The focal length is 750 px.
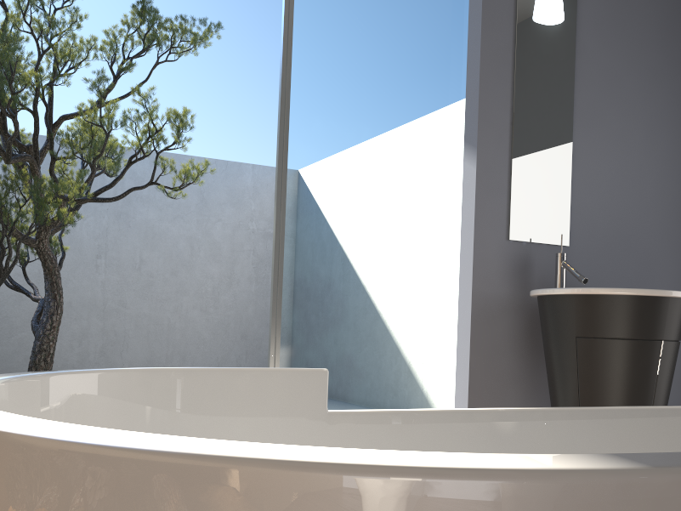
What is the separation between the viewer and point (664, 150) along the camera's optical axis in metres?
3.92

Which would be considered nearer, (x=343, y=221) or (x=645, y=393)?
(x=645, y=393)

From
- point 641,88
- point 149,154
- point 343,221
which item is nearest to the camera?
point 343,221

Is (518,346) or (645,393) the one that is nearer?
(645,393)

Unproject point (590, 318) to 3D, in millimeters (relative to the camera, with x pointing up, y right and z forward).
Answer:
(-243, 960, 2900)

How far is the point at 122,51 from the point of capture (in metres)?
5.29

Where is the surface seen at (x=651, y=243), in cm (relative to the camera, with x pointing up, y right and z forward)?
(6, 157, 384)

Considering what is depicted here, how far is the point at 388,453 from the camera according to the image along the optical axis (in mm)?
423

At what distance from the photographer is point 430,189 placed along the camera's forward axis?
11.2 ft

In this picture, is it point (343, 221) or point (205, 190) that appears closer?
point (343, 221)

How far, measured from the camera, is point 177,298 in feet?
28.7

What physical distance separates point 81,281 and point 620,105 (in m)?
6.27

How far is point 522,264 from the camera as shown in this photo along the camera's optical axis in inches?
136

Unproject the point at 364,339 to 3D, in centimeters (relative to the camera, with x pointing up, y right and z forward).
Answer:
(-36, 10, 320)

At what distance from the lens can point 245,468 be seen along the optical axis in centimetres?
40

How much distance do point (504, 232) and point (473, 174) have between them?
30 cm

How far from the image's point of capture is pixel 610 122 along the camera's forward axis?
148 inches

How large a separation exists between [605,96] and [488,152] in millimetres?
782

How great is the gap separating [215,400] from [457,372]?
2336mm

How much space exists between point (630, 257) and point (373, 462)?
12.0 feet

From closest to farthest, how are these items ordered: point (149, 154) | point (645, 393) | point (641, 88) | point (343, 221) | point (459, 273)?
point (645, 393)
point (343, 221)
point (459, 273)
point (641, 88)
point (149, 154)

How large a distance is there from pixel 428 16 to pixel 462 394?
5.55 feet

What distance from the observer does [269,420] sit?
1.21 meters
